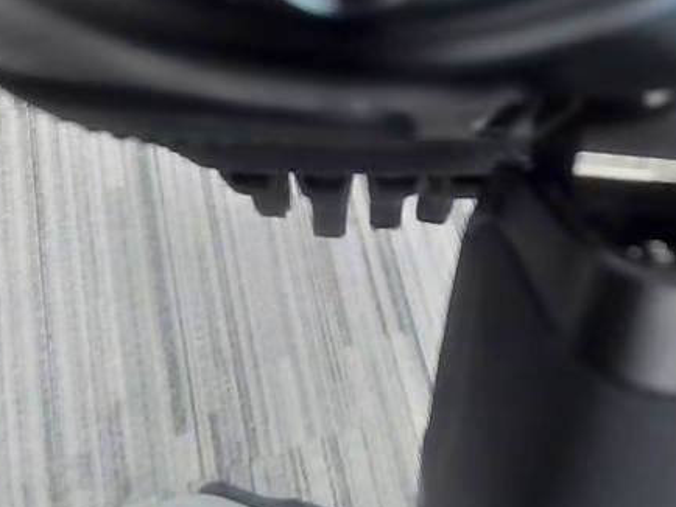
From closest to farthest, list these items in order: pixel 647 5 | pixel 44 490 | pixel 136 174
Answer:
pixel 647 5 → pixel 44 490 → pixel 136 174

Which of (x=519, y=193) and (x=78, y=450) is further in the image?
(x=78, y=450)

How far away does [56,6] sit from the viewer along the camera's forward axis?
45 mm

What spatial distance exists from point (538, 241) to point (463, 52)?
0.021 meters

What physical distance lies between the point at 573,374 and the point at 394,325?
0.554 metres

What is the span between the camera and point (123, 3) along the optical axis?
45mm

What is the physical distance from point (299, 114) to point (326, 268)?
0.548 m

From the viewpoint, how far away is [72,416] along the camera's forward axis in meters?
0.516

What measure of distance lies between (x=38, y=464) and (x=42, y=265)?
20.9cm

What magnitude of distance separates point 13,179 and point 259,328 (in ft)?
1.090

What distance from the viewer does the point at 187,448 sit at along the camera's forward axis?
52.4 cm

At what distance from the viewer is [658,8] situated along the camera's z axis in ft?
0.135

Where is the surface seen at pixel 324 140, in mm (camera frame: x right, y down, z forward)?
(-1, -13, 54)

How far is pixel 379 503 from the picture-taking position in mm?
538

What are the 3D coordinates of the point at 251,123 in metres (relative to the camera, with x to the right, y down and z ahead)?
(-0.009, -0.014, 0.051)

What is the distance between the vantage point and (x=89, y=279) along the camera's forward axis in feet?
1.809

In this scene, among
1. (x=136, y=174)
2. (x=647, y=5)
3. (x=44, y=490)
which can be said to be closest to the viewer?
(x=647, y=5)

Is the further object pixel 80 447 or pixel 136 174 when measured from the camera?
pixel 136 174

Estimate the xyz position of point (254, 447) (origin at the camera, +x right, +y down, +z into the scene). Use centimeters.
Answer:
(-9.2, 22.0, 53.4)

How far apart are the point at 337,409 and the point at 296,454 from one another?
0.066m

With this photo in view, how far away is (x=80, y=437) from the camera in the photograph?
51.2cm

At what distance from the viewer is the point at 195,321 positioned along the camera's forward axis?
557 millimetres
